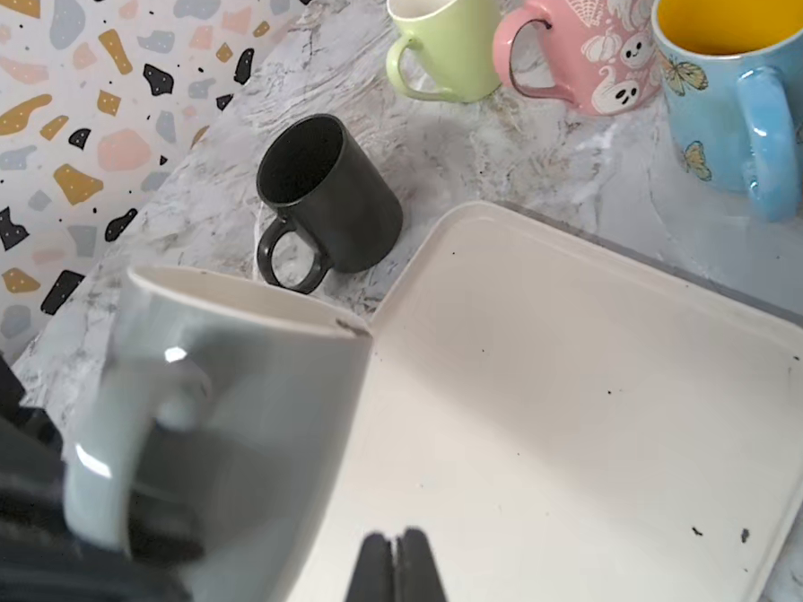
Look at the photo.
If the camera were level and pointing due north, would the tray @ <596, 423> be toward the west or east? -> east
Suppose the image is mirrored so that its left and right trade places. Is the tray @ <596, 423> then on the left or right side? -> left
